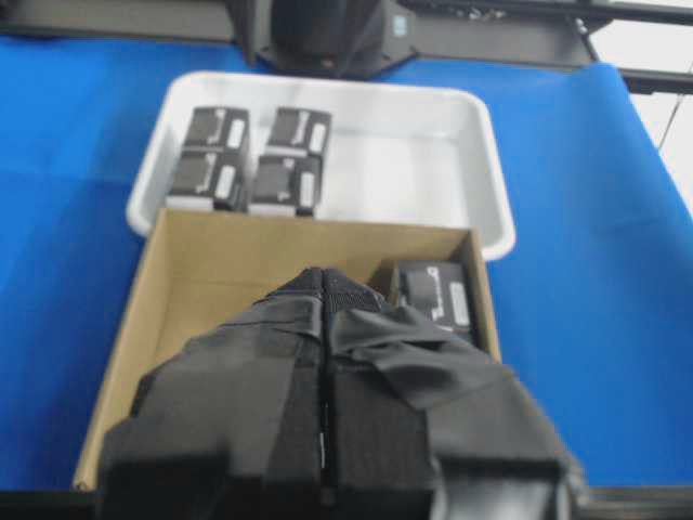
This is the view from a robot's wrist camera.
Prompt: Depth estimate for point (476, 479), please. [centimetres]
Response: 7.1 cm

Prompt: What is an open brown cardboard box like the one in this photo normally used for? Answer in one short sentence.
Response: It is normally used for storing, packing or shipping items.

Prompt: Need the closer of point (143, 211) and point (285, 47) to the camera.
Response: point (143, 211)

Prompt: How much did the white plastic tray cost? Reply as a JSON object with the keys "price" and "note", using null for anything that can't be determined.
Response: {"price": null, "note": "The cost of the tray can't be told from the photo."}

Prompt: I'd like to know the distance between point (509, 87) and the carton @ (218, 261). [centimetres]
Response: 40.9 cm

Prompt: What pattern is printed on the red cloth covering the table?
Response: The cloth covering the table is blue, not red, and it looks plain.

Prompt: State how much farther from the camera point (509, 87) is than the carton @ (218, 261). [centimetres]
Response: 23.8 cm

